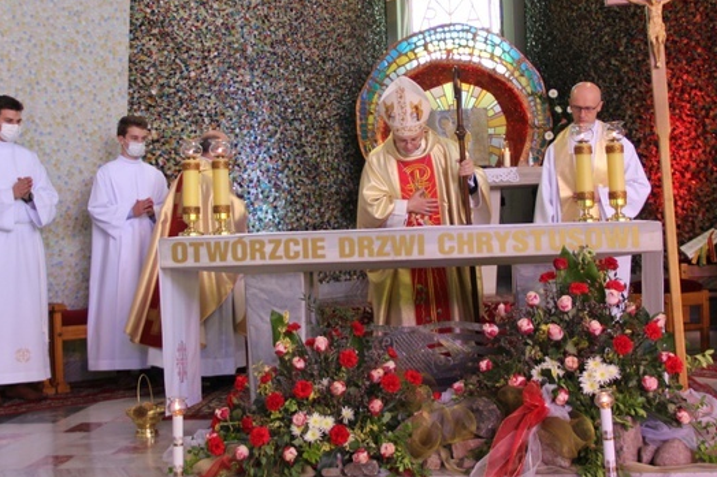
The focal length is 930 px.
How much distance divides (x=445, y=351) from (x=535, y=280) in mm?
620

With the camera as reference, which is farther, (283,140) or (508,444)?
(283,140)

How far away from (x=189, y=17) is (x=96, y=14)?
838 millimetres

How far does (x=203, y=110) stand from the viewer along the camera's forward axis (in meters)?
7.95

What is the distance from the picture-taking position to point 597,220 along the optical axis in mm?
4305

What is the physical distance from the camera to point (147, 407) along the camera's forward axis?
4.59 m

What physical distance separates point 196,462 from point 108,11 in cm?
469

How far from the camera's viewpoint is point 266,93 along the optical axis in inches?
341

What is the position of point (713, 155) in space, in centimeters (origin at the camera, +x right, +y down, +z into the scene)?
(299, -70, 776)

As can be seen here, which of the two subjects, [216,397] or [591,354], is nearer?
[591,354]

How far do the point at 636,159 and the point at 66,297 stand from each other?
4365 millimetres

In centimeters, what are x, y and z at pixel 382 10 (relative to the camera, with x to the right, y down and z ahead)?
(29, -280, 1131)

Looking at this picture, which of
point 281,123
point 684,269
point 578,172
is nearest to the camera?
point 578,172

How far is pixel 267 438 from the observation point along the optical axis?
139 inches

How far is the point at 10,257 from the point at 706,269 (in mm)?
5315

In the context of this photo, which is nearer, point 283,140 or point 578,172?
point 578,172

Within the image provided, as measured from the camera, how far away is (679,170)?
315 inches

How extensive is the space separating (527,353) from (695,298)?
3.63 meters

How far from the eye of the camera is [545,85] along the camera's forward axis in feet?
33.8

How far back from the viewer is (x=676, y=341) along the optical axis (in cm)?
457

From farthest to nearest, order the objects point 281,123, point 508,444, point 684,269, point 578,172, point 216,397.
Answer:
point 281,123
point 684,269
point 216,397
point 578,172
point 508,444

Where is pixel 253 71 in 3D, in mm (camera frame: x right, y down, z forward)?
(-959, -1531, 8503)

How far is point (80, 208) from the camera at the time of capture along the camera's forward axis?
726cm
